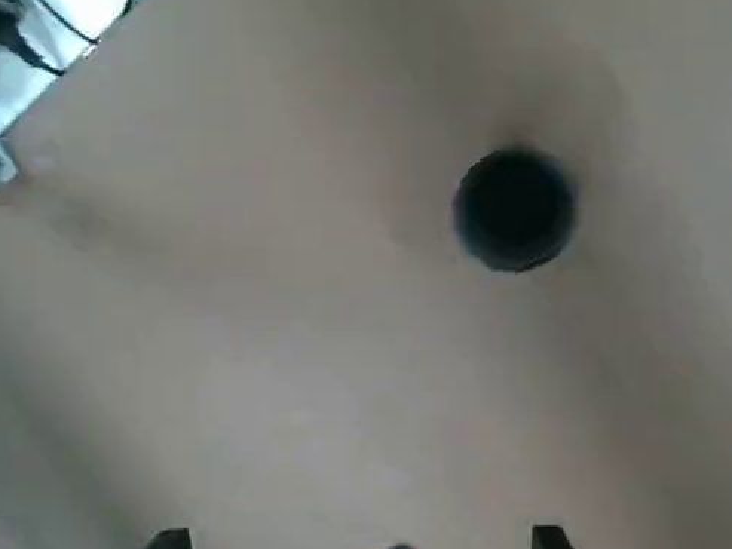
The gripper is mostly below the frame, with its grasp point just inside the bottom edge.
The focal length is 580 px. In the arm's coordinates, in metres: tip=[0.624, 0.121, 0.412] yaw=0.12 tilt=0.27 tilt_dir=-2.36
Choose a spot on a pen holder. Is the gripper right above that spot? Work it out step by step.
Pen holder: at (515, 209)
Going straight down, the gripper lands at: (483, 270)
Gap right in the image: about 0.027 m
Gap up in the image: about 0.056 m
Image right, in the arm's axes = (cos(yaw), sin(yaw)) = (cos(0.12), sin(0.12)) = (0.993, 0.120)
Image up, in the arm's axes = (-sin(yaw), cos(yaw)) = (-0.120, 0.993)
Move = gap right * image right + gap up * image up = 0.027 * (0.993, 0.120) + 0.056 * (-0.120, 0.993) = (0.020, 0.059) m
Goal = tip + move = (0.624, 0.121) + (0.020, 0.059) = (0.644, 0.180) m
Length of the move = sqrt(0.020^2 + 0.059^2) = 0.062 m
Lined up (within 0.02 m)? 0.062 >= 0.02, so no
